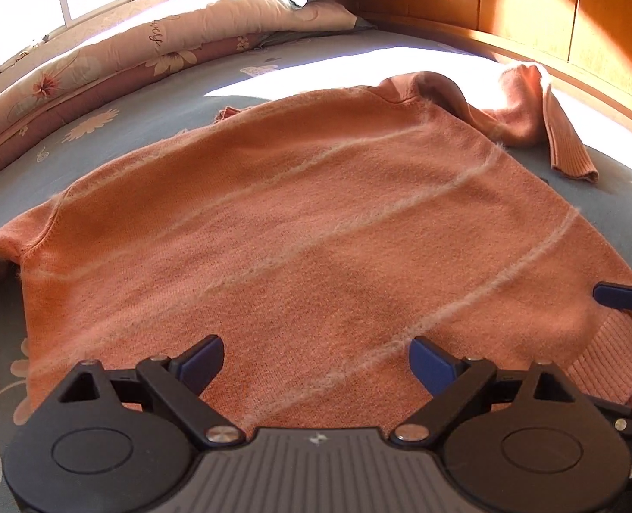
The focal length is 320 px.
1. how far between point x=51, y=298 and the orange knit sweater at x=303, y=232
8.6 inches
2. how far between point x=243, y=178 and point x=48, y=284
7.9 inches
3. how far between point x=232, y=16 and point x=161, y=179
27.4 inches
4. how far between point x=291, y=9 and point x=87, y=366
37.8 inches
